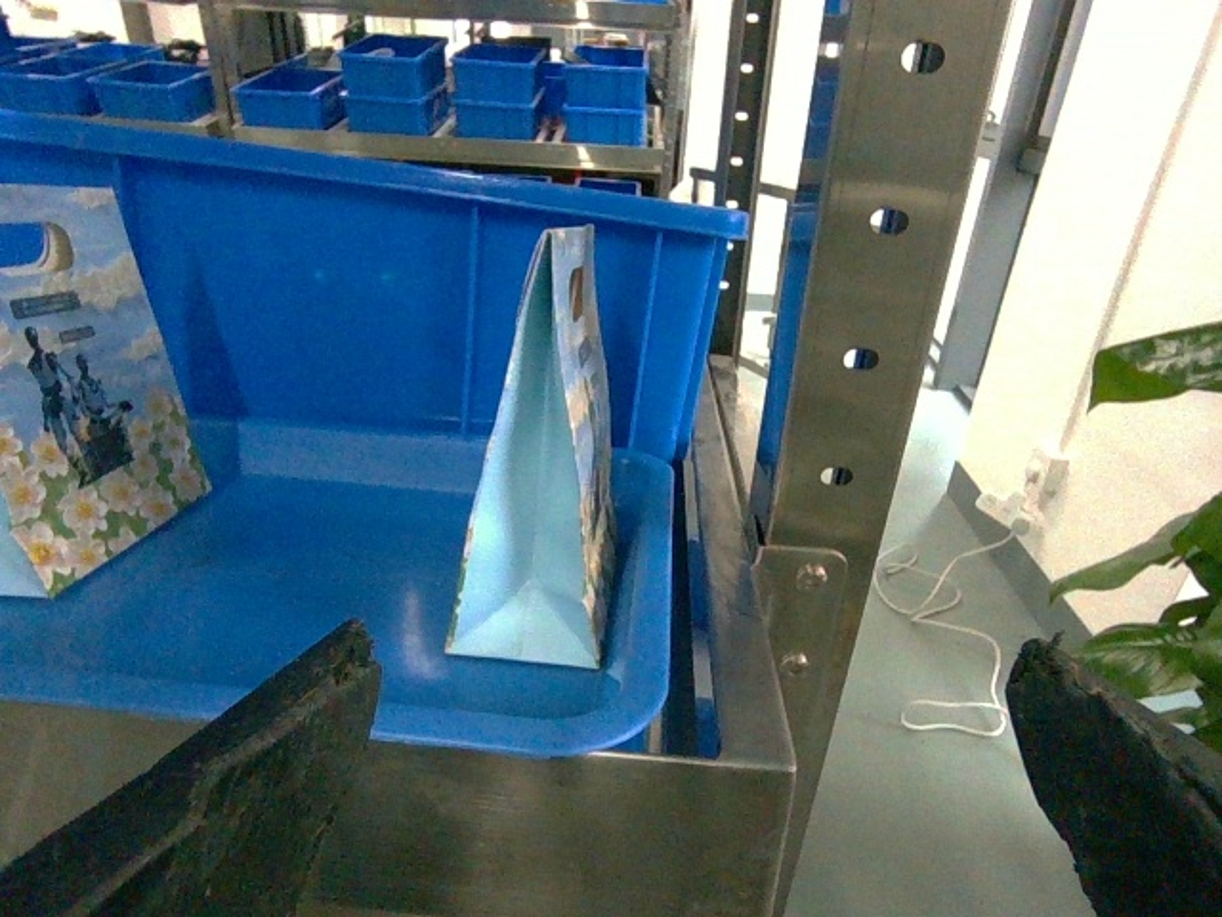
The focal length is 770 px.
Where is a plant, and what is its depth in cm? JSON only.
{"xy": [1169, 658], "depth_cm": 89.9}
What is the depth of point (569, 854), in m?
0.22
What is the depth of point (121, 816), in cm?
6.5
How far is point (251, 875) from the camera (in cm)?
7.4
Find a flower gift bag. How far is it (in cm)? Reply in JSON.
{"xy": [100, 459], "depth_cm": 33.3}
